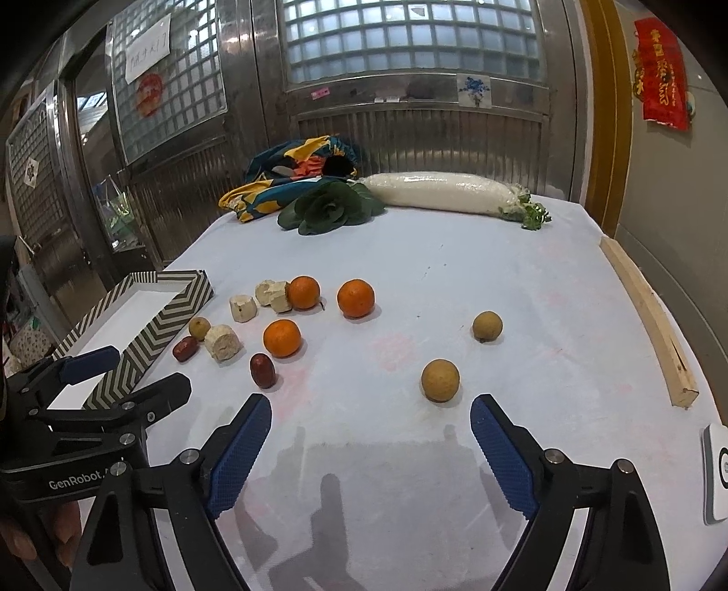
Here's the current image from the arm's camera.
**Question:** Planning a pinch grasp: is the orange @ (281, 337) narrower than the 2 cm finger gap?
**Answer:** no

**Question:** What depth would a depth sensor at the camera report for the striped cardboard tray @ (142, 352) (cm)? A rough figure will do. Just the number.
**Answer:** 22

